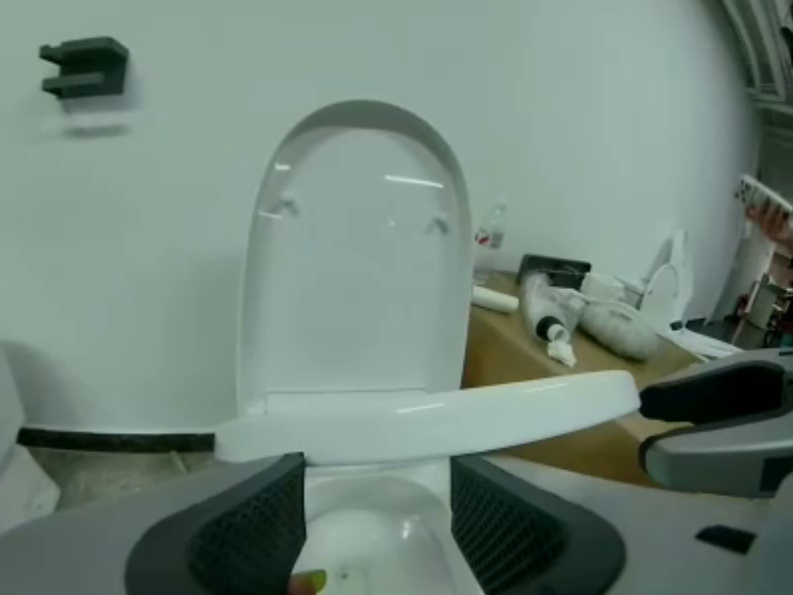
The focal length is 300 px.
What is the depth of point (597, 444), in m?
0.313
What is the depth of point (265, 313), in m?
0.455
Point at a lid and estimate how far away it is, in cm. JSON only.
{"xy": [360, 243], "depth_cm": 47.4}
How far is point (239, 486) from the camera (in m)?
0.063
